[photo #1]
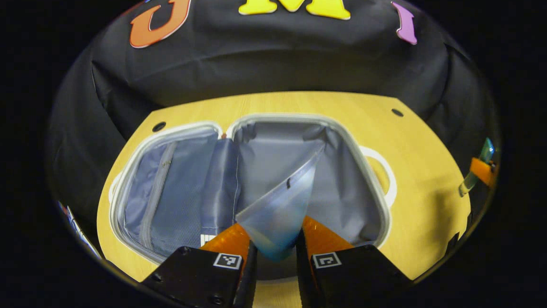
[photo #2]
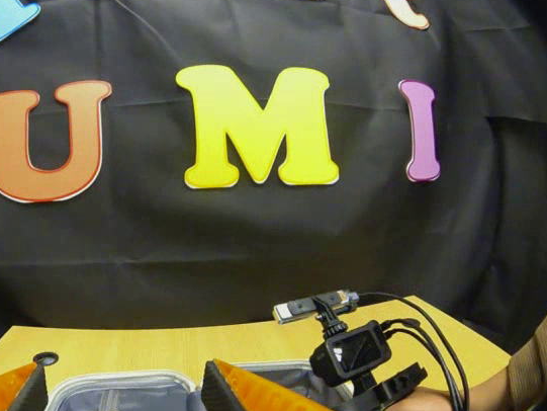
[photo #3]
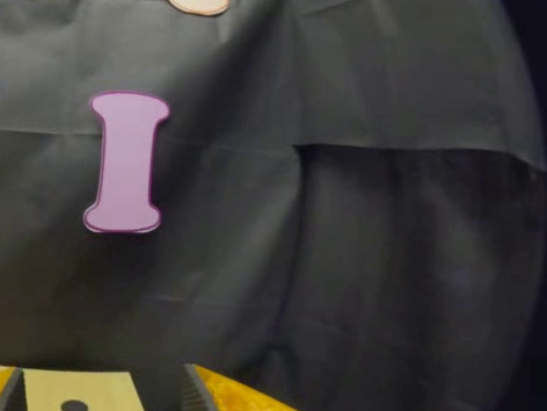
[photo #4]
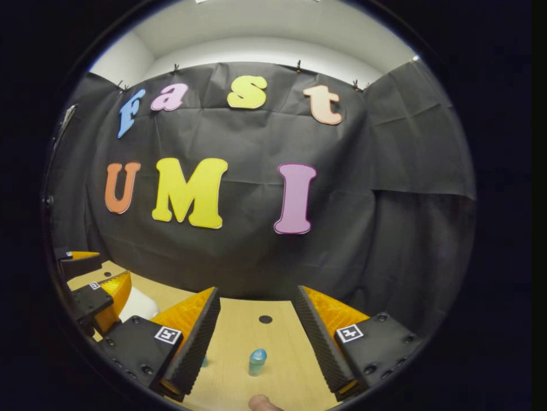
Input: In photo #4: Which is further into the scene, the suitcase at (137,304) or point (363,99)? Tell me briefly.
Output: Point (363,99), I'd say.
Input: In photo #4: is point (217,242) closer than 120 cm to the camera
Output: Yep
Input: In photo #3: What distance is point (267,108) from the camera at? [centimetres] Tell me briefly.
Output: Depth: 92.6 cm.
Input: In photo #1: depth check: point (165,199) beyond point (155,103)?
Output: Nope
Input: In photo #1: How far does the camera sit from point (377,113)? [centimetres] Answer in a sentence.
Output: Its depth is about 40.6 cm.
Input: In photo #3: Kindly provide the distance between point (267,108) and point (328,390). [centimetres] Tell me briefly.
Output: Roughly 83.3 cm.
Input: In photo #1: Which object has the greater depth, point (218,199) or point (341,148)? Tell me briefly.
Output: Probably point (341,148).
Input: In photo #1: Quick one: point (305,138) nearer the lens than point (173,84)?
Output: Yep
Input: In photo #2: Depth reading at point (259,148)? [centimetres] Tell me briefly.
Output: 66.4 cm from the camera.
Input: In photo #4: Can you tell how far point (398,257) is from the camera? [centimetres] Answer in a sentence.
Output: It's roughly 68.0 cm from the lens.
